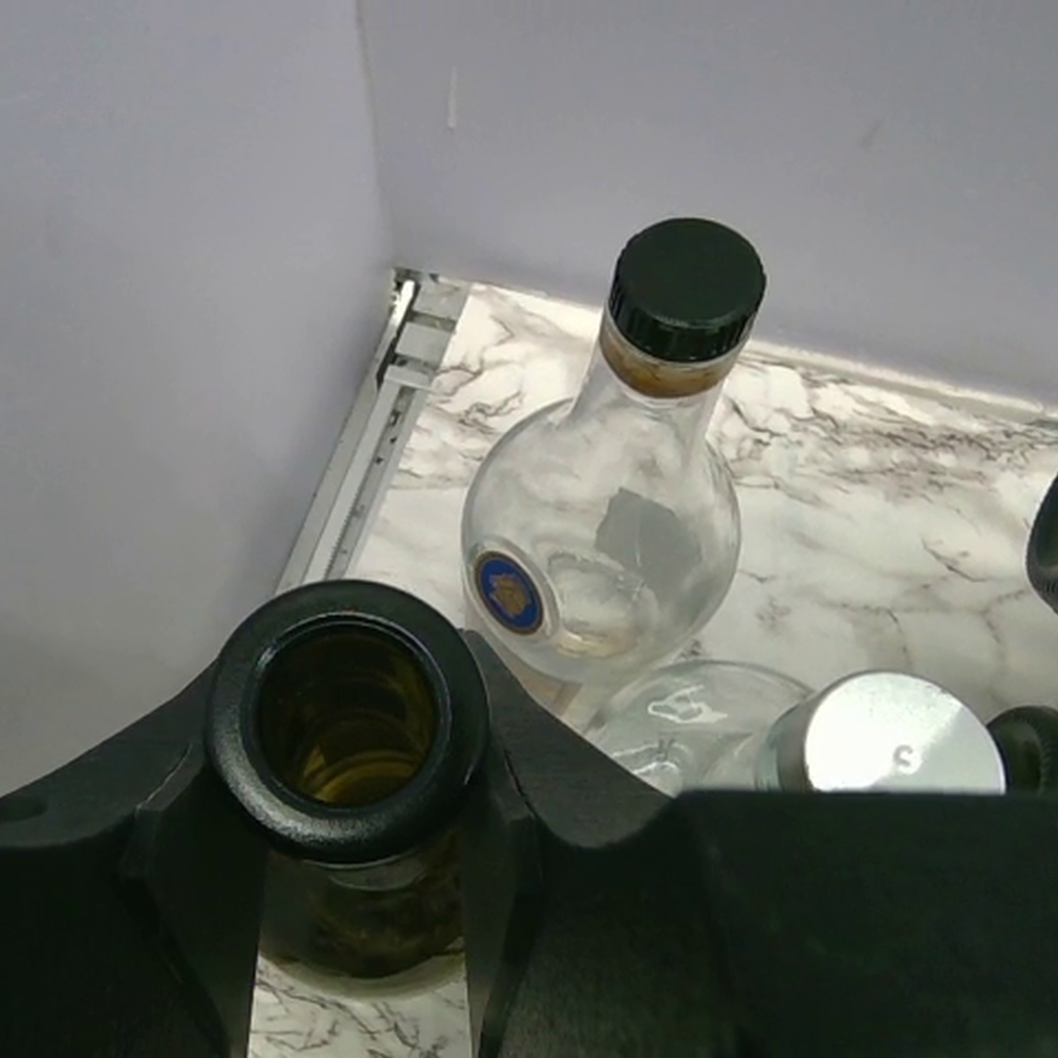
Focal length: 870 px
[request] To touch the black cap at <688, 281>, would the camera have to travel farther than the bottle at <600, 527> is from it?
[reply] no
[request] Which image direction, right or left, takes a centred tool away from the black cap at <688, 281>?
[reply] left
[request] Which wording, farther from or closer to, turns 'the black cap at <688, 281> is ___ the lens than the bottle at <600, 527>' into an incorrect statement?
[reply] farther from
